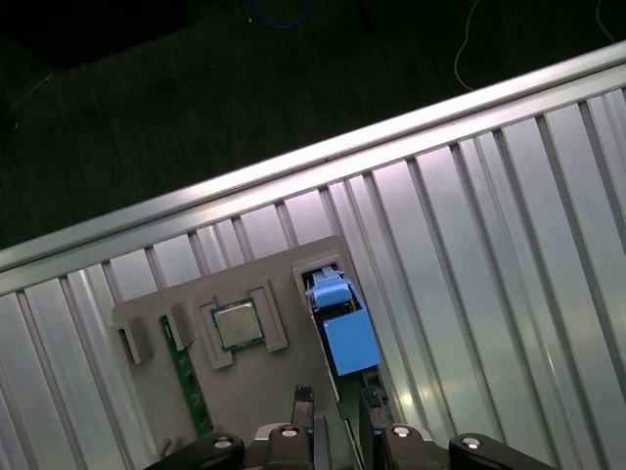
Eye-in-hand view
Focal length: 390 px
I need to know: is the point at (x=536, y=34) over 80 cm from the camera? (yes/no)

yes

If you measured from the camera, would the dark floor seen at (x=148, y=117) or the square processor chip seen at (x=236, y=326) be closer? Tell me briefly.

It's the square processor chip.

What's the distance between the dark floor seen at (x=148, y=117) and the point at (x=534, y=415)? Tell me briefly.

I get 114.8 cm.

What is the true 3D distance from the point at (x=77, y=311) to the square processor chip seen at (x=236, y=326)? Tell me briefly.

Estimated: 14.2 cm.

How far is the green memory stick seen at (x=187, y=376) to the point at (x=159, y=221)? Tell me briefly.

It comes to 13.1 cm.

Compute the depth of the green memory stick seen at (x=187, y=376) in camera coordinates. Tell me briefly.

The camera is 31.0 cm from the green memory stick seen at (x=187, y=376).

